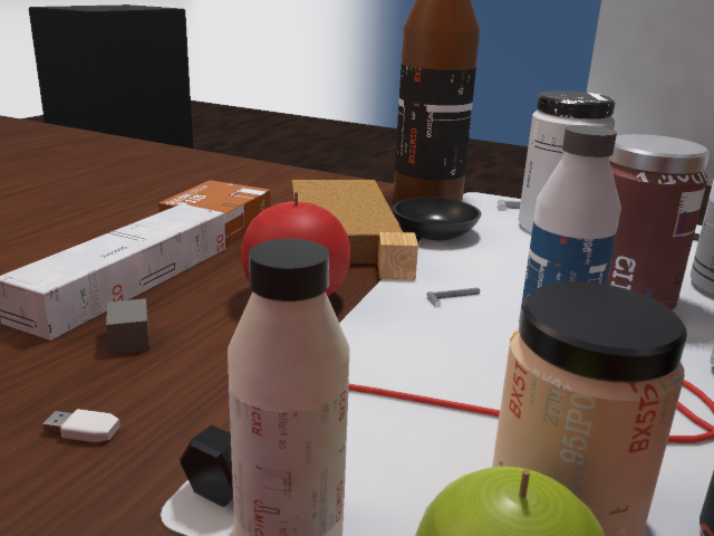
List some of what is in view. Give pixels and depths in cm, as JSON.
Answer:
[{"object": "jar", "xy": [656, 212], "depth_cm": 48.2}, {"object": "block", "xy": [127, 326], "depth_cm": 44.1}, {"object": "cube", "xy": [397, 256], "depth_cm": 56.2}, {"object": "hex key", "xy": [451, 294], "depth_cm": 53.9}]

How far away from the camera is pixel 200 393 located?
0.407 metres

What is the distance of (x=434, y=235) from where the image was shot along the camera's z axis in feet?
2.093

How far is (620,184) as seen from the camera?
0.490 m

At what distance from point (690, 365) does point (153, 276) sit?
39.4 cm

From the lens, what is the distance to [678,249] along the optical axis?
0.496m

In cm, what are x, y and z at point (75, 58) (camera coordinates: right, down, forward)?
(-87.7, -65.1, 213.4)

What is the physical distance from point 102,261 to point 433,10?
38.5 centimetres

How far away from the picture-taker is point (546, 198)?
424mm

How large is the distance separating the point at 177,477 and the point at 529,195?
0.456 meters

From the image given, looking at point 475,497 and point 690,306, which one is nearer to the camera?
point 475,497

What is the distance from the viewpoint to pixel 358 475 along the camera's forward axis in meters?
0.344

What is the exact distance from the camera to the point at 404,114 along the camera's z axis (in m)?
0.699

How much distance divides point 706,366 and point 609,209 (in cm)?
13.7

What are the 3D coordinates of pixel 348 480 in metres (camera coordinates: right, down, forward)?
(-0.004, 0.105, 0.340)

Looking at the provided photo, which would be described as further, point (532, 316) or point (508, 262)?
point (508, 262)

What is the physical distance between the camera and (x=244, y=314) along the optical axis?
0.262 m
